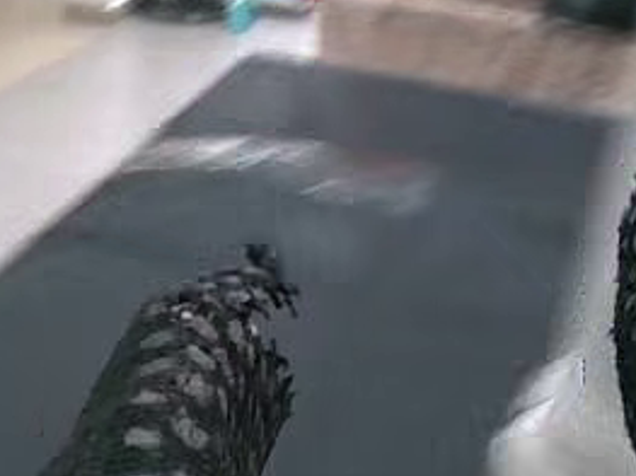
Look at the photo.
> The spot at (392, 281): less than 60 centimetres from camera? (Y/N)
Y
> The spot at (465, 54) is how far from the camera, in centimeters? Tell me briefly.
The distance between the lens and the spot at (465, 54) is 98.9 centimetres.
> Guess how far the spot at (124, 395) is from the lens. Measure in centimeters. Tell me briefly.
From the lens, the spot at (124, 395) is about 7.4 centimetres away.
